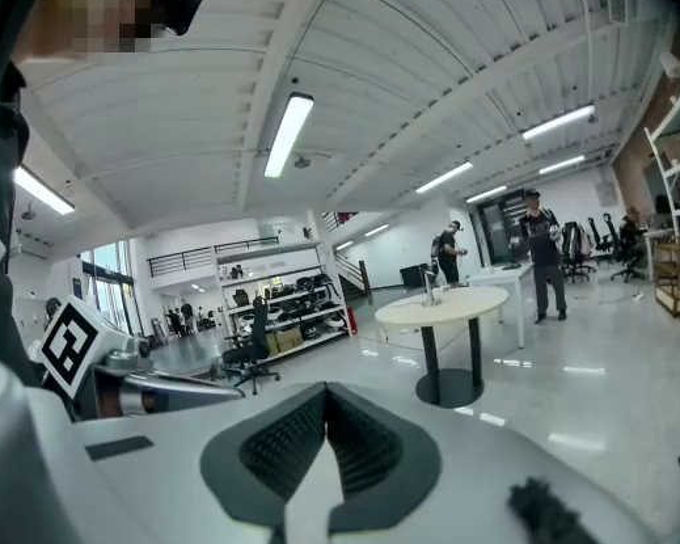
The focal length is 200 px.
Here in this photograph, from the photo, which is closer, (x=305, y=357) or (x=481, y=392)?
(x=481, y=392)

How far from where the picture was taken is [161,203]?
8.012ft

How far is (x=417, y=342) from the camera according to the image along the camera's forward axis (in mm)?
2589

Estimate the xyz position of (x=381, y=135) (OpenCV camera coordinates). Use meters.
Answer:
(0.619, -1.984, 2.566)

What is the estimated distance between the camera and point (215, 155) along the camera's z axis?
2002 millimetres

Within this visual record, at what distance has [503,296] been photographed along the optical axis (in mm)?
1062

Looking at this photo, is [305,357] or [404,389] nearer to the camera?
[404,389]

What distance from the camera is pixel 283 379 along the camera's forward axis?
7.586ft

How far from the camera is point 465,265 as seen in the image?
5.41 meters

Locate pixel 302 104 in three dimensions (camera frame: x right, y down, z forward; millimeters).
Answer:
(-297, -1401, 1364)

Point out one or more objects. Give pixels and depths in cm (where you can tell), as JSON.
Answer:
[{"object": "table", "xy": [463, 307], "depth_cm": 111.2}, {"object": "lamp", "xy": [433, 287]}]

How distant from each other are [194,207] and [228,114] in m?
2.14

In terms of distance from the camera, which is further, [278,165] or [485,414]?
[278,165]

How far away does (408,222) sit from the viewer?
593.1 centimetres

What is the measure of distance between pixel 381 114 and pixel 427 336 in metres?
2.57

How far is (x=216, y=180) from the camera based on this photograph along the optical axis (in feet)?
8.28

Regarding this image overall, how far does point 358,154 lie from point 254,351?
3.27 meters

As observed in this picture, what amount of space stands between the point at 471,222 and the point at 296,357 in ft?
21.04
